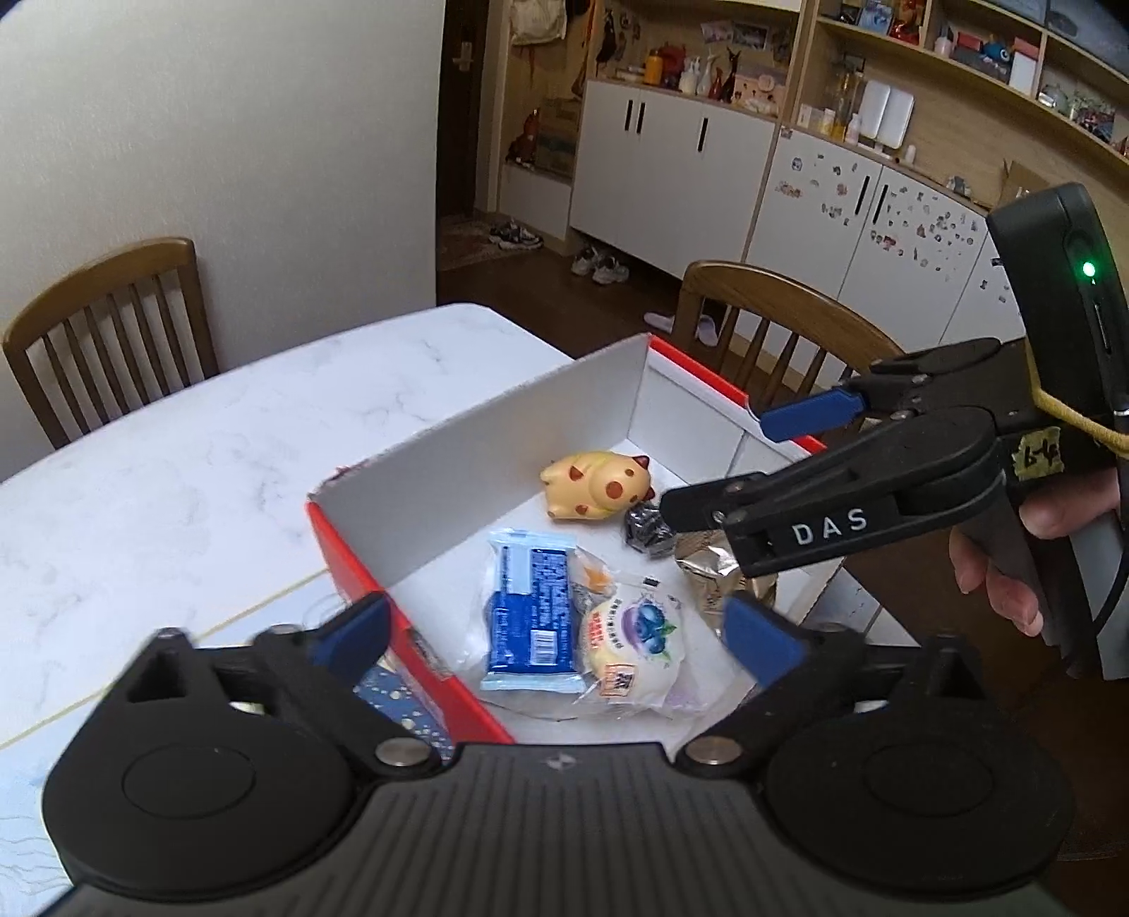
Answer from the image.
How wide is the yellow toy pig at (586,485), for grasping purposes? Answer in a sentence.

The yellow toy pig at (586,485) is roughly 4.7 cm across.

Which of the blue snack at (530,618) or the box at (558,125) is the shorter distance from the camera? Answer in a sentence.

Between the box at (558,125) and the blue snack at (530,618), the nearer to the camera turns out to be the blue snack.

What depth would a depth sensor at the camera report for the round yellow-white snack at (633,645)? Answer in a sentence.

The round yellow-white snack at (633,645) has a depth from the camera of 26.1 cm.

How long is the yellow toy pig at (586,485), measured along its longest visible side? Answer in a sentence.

At full length, the yellow toy pig at (586,485) measures close to 7.3 cm.

